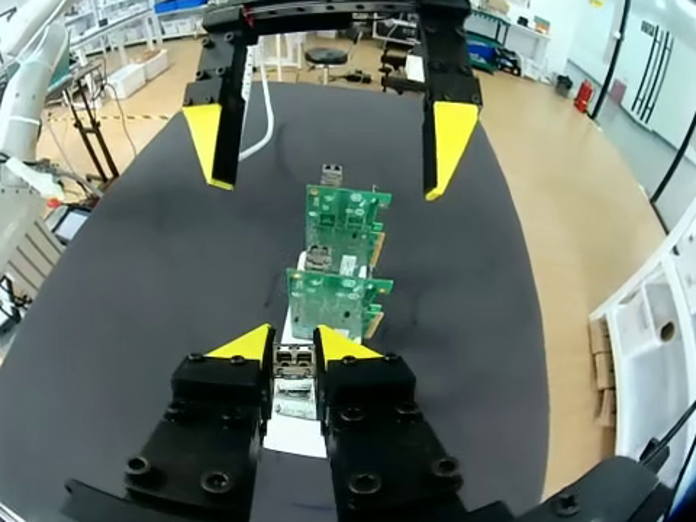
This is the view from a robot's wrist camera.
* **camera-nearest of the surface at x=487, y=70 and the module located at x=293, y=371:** the module located at x=293, y=371
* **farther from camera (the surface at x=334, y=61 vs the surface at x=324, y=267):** the surface at x=334, y=61
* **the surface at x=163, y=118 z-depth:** 1854 millimetres
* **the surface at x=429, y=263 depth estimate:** 374 millimetres
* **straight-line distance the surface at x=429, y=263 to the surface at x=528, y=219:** 1472 millimetres
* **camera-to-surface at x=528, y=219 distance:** 1504 millimetres
